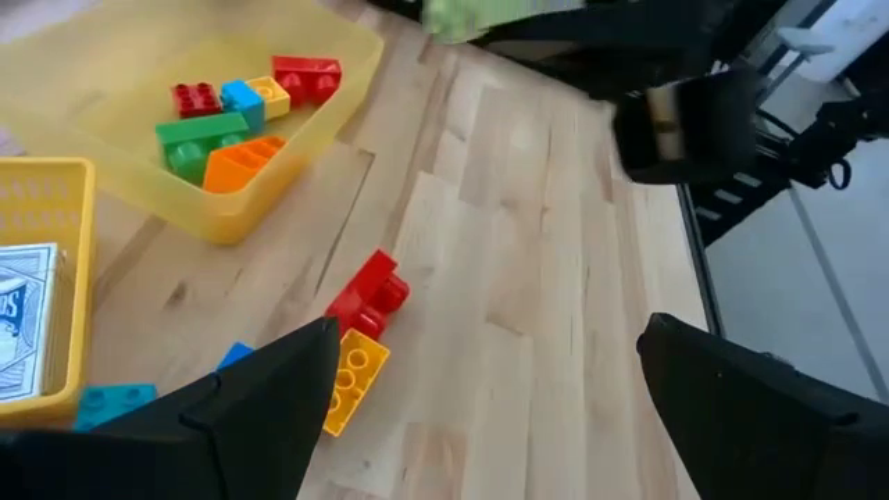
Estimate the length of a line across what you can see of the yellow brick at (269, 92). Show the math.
Physical size ≈ 3.9 cm
Edges: (261, 77), (281, 115)
Size in pixels = √((281 - 261)² + (115 - 77)²) = 43 px
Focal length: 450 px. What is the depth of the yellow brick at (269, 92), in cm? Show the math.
Distance = focal length · physical size / size in pixels = 450 · 3.9 / 43 = 40.8 cm
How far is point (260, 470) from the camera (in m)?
0.071
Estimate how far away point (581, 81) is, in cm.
20.2
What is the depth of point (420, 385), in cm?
31.6
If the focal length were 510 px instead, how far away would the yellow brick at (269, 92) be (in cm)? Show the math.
Distance = focal length · physical size / size in pixels = 510 · 3.9 / 43 = 46.3 cm
